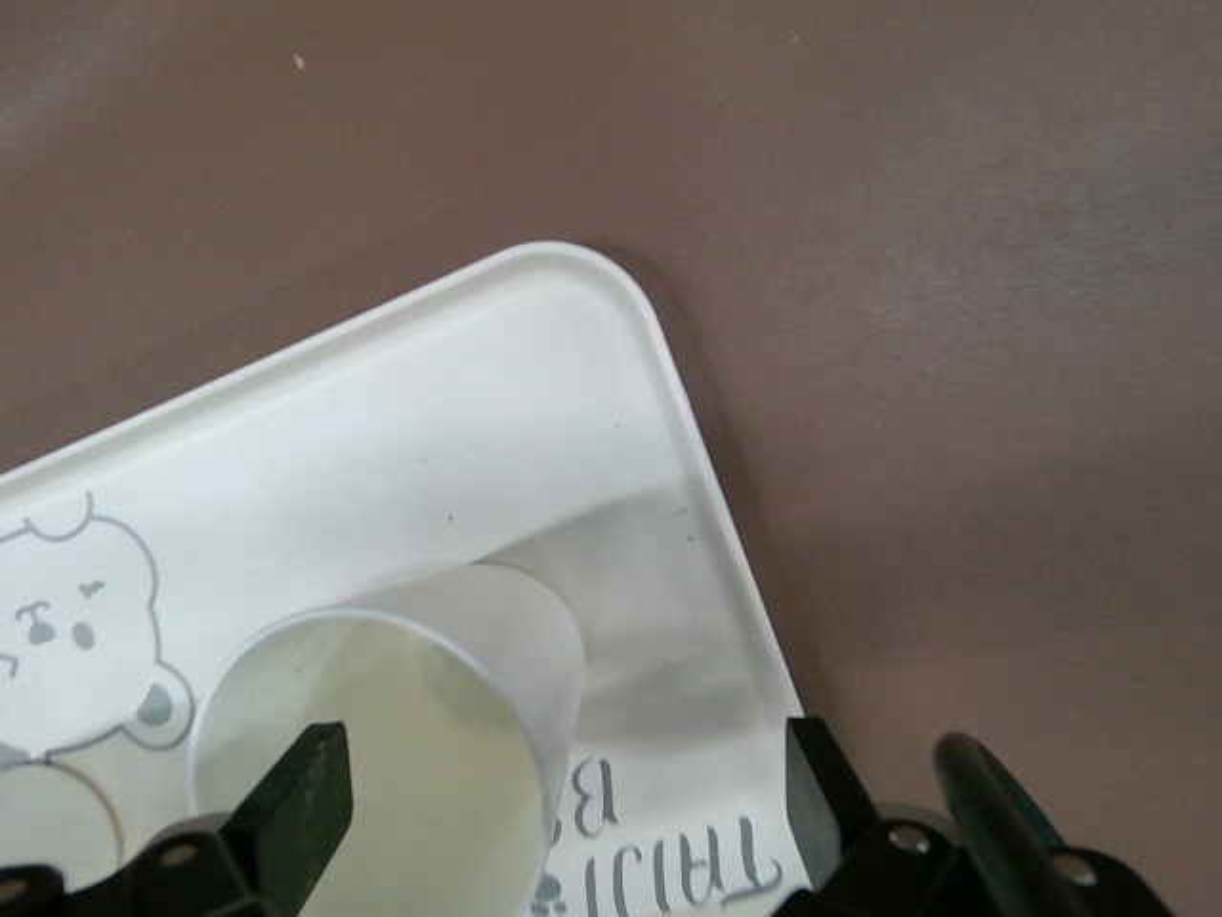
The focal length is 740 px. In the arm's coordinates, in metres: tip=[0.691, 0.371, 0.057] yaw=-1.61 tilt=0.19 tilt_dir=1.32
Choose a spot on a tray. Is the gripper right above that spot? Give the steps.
Tray: pixel (571, 381)
Going straight down, the gripper lands at: (566, 730)
Gap right in the image ≈ -0.011 m
Gap up in the image ≈ 0.079 m
Image right, in the arm's axes = (cos(yaw), sin(yaw)) = (cos(-1.61), sin(-1.61)) = (-0.039, -0.999)
Image up, in the arm's axes = (-sin(yaw), cos(yaw)) = (0.999, -0.039)
Move = gap right × image right + gap up × image up = -0.011 × (-0.039, -0.999) + 0.079 × (0.999, -0.039) = (0.079, 0.008) m
New position = tip + move = (0.691, 0.371) + (0.079, 0.008) = (0.770, 0.379) m
Length of the move = √(0.079² + 0.008²) = 0.079 m
Lined up (within 0.02 m)? 0.079 ≥ 0.02, so no
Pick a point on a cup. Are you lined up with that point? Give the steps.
Cup: pixel (380, 747)
Going straight down, the gripper lands at: (566, 730)
Gap right in the image ≈ -0.058 m
Gap up in the image ≈ -0.019 m
Image right, in the arm's axes = (cos(yaw), sin(yaw)) = (cos(-1.61), sin(-1.61)) = (-0.039, -0.999)
Image up, in the arm's axes = (-sin(yaw), cos(yaw)) = (0.999, -0.039)
Move = gap right × image right + gap up × image up = -0.058 × (-0.039, -0.999) + (-0.019) × (0.999, -0.039) = (-0.017, 0.059) m
New position = tip + move = (0.691, 0.371) + (-0.017, 0.059) = (0.674, 0.430) m
Length of the move = √((-0.017)² + 0.059²) = 0.061 m
Lined up (within 0.02 m)? 0.061 ≥ 0.02, so no
